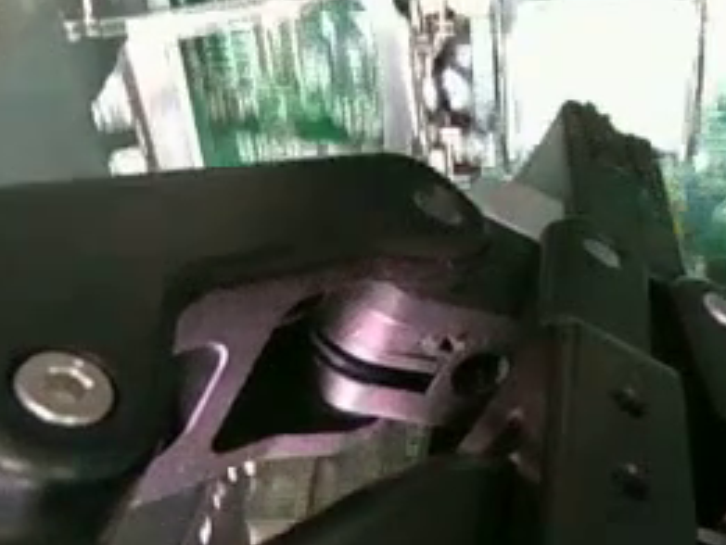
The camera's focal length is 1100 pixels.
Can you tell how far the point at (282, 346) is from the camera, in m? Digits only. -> 0.116
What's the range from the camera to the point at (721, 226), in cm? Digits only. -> 23.8
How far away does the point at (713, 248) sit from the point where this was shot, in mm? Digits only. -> 242
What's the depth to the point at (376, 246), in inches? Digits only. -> 4.2
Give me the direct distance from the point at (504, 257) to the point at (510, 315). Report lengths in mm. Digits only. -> 10
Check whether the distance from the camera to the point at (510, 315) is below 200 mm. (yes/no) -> Yes
